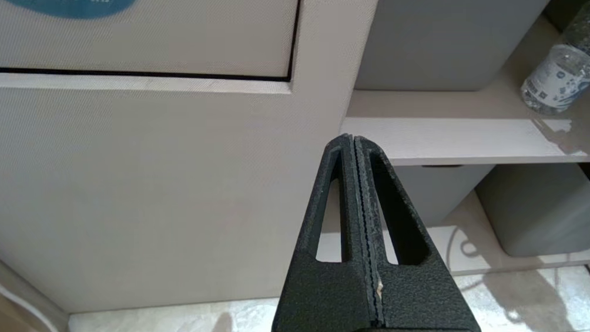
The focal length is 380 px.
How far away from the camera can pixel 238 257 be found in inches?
21.21

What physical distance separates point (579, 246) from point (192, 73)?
3.012ft

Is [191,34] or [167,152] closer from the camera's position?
[191,34]

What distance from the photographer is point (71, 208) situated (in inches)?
15.25

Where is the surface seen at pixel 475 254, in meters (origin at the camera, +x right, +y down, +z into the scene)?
(0.410, 0.200, 0.833)

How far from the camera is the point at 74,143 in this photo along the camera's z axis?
318 mm

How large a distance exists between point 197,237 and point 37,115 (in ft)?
0.768

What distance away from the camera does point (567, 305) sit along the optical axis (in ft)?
2.692

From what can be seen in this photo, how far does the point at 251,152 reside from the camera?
362mm

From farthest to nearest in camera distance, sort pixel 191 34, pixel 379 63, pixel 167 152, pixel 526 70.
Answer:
pixel 526 70, pixel 379 63, pixel 167 152, pixel 191 34

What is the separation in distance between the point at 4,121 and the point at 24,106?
0.070 feet

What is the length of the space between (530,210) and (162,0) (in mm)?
772

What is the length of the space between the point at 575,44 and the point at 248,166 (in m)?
0.426

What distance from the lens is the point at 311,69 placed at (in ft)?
0.964

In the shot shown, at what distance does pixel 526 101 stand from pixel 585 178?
205 millimetres

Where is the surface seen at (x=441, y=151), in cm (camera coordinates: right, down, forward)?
(18.3, -1.8, 45.9)

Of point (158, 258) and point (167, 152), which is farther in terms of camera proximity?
point (158, 258)

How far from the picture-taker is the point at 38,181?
346 mm

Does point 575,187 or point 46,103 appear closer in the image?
point 46,103

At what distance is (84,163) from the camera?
13.31 inches

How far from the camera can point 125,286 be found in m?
0.575

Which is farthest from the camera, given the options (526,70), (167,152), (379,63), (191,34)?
(526,70)

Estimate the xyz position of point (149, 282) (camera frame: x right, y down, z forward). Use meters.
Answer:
(-0.212, 0.171, 0.573)
